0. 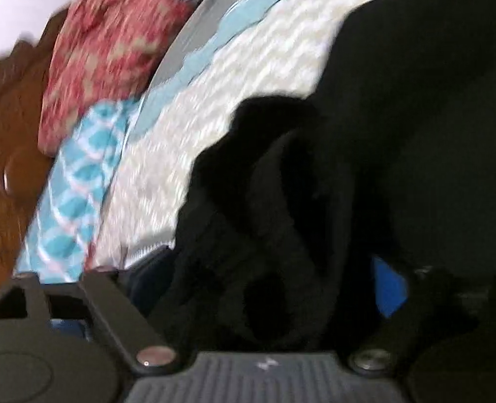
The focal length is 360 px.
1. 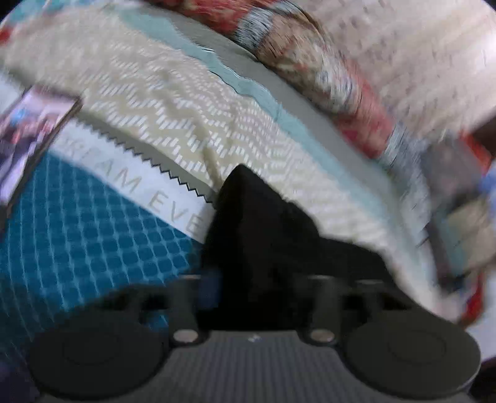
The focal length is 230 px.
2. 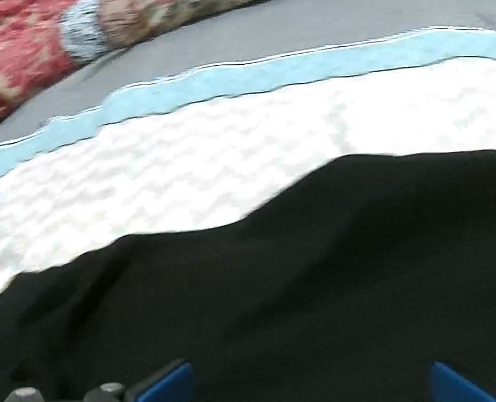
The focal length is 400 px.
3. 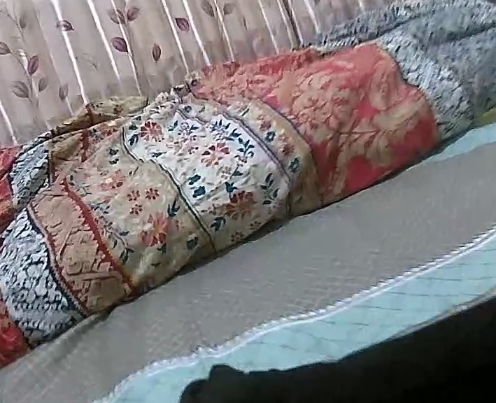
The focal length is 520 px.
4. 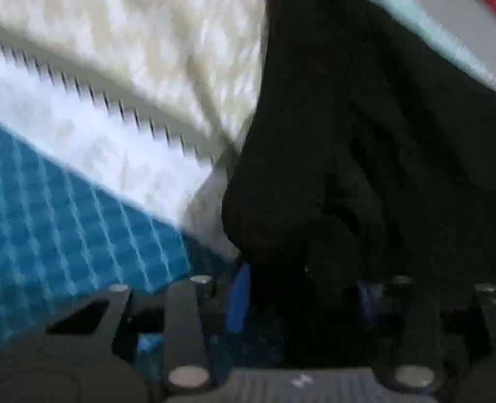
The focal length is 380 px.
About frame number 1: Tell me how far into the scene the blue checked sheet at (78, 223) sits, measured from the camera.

4.5 inches

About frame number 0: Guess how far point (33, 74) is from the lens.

40.3 inches

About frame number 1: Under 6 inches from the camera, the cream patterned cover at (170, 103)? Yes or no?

No

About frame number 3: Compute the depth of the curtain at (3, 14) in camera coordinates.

42.6 inches

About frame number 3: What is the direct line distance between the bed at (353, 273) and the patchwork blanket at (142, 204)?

10.5 inches

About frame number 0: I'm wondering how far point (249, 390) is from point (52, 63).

49.8 inches

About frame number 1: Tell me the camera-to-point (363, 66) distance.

39.3 inches

